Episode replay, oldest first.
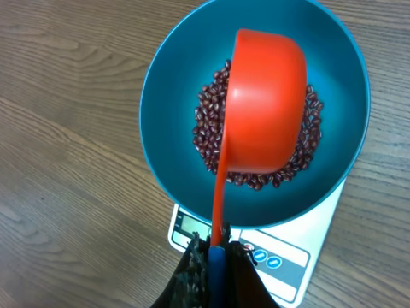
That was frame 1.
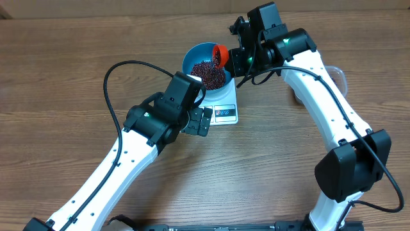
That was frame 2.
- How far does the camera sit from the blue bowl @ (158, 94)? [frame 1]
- It's 23.6 cm away.
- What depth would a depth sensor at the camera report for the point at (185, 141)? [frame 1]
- Somewhere near 25.9 cm.
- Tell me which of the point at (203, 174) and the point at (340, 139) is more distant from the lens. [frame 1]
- The point at (203, 174) is more distant.
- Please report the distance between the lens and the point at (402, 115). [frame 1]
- 23.0 cm or so.
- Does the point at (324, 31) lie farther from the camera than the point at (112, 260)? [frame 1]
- No
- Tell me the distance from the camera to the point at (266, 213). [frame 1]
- Estimated at 20.3 cm.
